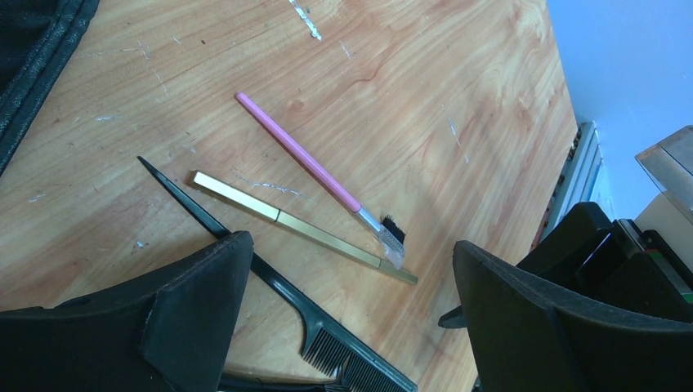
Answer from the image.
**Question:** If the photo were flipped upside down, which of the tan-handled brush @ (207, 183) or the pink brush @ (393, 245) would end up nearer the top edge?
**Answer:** The pink brush.

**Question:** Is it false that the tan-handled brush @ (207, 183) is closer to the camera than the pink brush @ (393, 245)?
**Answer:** No.

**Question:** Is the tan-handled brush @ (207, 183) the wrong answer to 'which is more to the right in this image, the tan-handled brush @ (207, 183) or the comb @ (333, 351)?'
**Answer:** Yes.

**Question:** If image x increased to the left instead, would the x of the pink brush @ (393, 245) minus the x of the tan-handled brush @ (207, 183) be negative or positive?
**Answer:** Negative.

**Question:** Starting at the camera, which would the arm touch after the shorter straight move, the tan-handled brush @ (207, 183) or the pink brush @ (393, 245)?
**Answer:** The tan-handled brush.

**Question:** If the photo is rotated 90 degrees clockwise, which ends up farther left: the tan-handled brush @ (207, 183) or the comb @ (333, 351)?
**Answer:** The comb.

